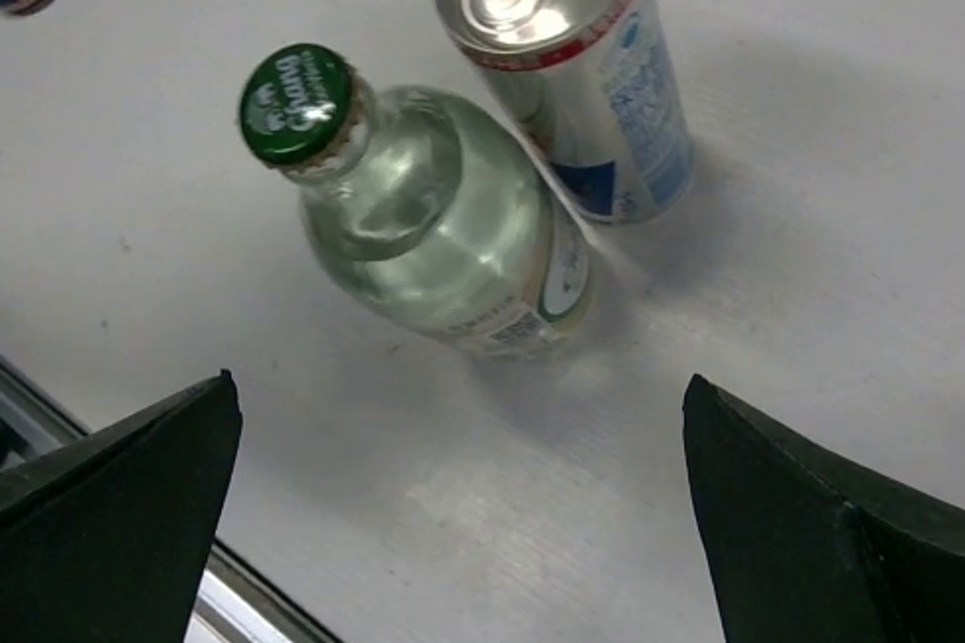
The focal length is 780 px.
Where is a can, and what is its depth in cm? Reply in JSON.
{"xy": [544, 0], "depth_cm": 18.5}
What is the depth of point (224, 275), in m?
0.367
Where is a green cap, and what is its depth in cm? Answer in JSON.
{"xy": [295, 101], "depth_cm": 15.8}
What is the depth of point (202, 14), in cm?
40.9
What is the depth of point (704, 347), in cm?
28.4
